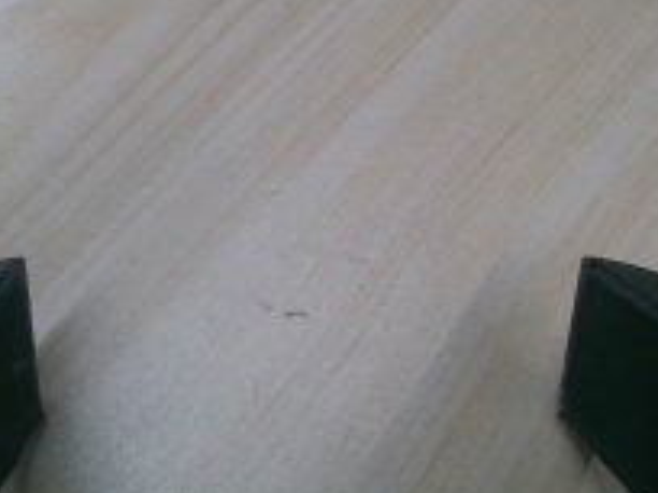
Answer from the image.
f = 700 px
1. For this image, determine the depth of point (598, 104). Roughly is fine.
14 centimetres
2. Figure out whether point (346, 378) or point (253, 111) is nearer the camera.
Point (346, 378)
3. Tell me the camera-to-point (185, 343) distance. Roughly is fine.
10 centimetres
